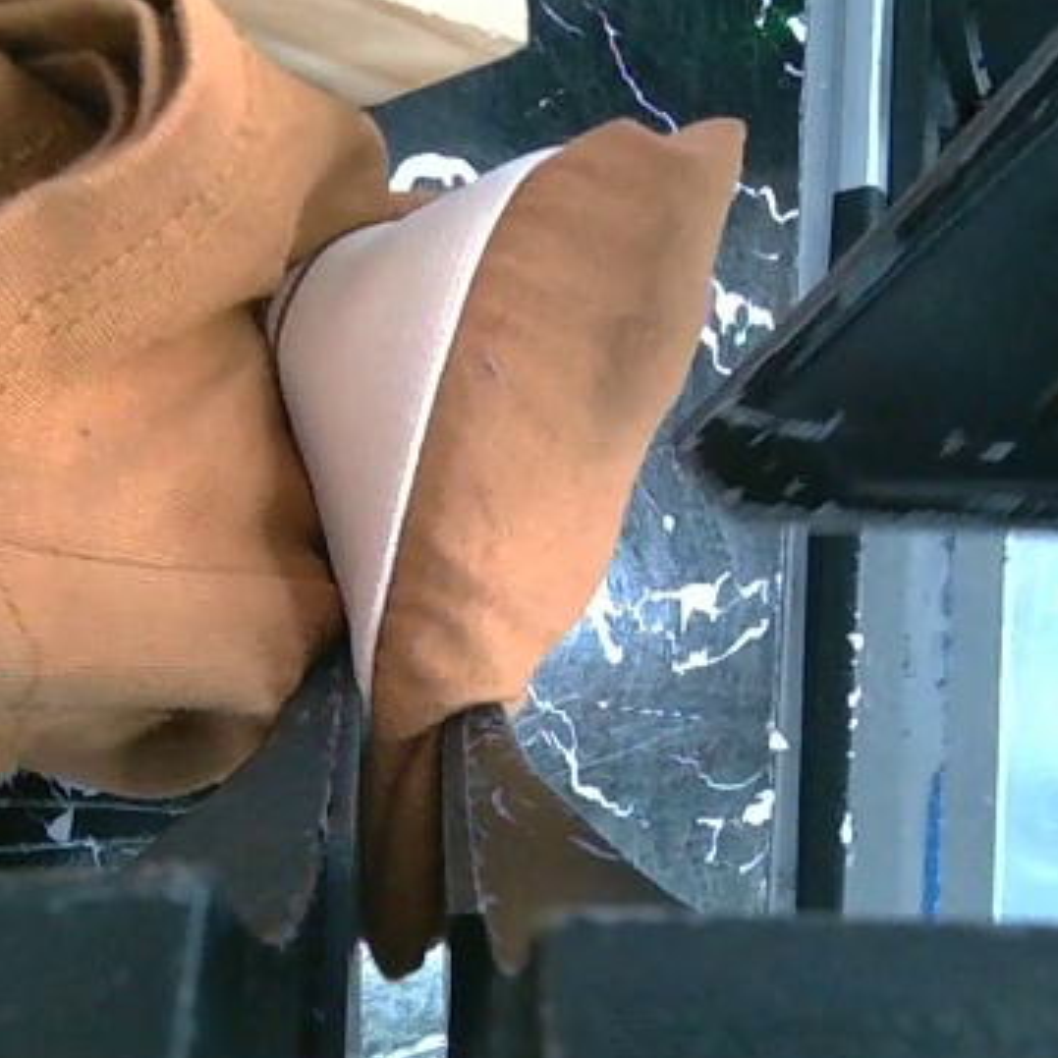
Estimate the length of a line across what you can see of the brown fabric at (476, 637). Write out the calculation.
Physical span ~ 9.1 cm
Edge pixels: (373, 947), (645, 131)
Span in pixels = sqrt((645 - 373)**2 + (947 - 131)**2) = 860 px
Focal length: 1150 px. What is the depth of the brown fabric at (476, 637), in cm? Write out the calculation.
Depth = focal length * physical span / span in pixels = 1150 * 9.1 / 860 = 12.2 cm
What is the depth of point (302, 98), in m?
0.112
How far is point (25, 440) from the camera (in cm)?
9.7
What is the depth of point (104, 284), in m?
0.098
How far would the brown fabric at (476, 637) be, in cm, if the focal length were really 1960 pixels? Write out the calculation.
Depth = focal length * physical span / span in pixels = 1960 * 9.1 / 860 = 20.7 cm
